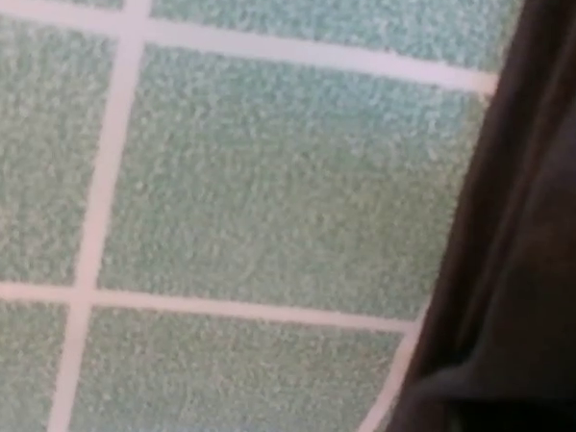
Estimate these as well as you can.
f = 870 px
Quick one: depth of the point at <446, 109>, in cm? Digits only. 10.0
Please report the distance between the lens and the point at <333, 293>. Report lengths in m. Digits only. 0.115
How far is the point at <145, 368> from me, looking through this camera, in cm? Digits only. 11.7
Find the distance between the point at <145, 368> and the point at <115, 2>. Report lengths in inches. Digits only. 2.1
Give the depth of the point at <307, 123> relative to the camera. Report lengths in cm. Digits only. 9.8
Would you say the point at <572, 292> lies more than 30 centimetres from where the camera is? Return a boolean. False
